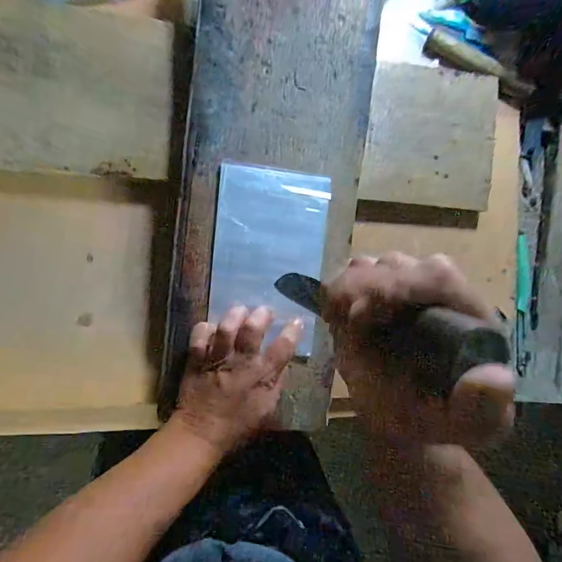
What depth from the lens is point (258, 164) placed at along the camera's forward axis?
375 mm

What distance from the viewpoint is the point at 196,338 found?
35.1cm

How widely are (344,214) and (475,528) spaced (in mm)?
286

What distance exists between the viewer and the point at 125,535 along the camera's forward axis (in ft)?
0.929

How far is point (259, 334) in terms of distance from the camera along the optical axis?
0.348 m

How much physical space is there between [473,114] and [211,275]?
360mm

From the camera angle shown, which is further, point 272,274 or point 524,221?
point 524,221

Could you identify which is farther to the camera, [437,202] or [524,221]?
[524,221]

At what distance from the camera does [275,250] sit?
0.383 meters

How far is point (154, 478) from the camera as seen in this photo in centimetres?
30.9

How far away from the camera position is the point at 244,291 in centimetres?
38.2

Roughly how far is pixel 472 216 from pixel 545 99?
0.187 m

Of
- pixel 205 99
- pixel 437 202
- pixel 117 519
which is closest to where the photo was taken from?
pixel 117 519

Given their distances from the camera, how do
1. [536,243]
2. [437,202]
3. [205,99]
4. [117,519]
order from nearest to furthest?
[117,519]
[205,99]
[437,202]
[536,243]

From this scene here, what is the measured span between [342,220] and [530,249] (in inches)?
12.21

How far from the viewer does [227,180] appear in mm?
368

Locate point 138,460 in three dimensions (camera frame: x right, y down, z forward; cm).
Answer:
(-11.7, 14.8, 31.0)

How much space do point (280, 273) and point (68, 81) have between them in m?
0.275

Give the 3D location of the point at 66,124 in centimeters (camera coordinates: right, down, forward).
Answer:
(-20.6, -15.0, 36.4)

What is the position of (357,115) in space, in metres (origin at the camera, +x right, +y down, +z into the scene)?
(0.078, -0.168, 0.383)

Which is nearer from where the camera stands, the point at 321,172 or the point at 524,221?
the point at 321,172

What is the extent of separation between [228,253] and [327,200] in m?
0.115

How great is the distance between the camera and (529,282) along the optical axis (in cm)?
50.7
